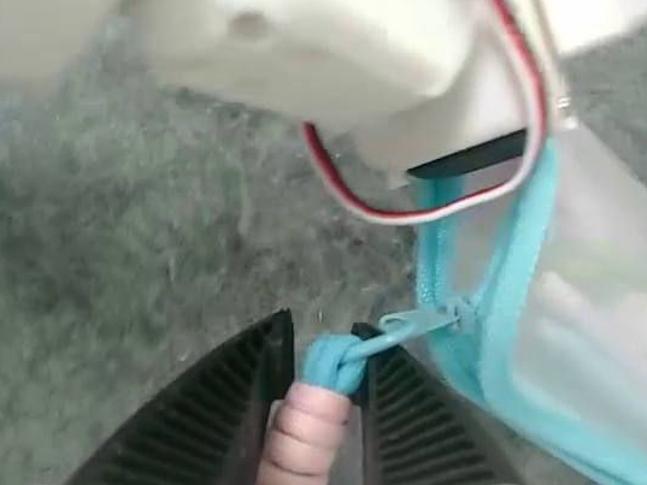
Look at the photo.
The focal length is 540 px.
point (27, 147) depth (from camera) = 23.4 centimeters.
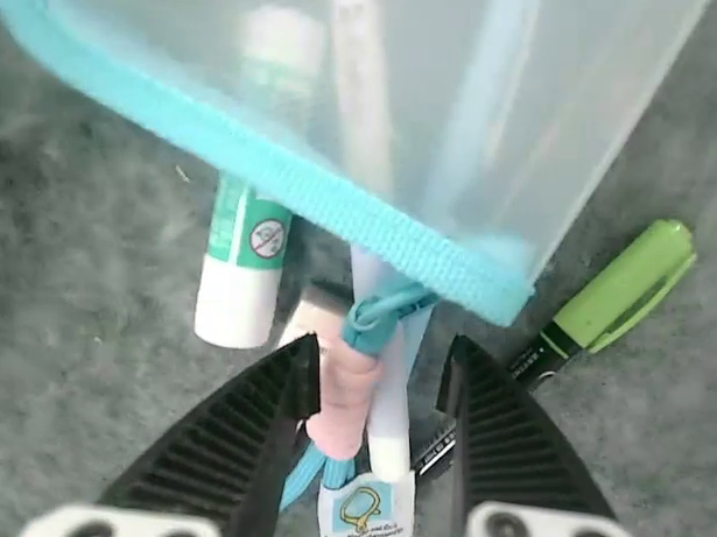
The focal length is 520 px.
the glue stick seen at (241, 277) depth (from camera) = 13.4 centimeters.
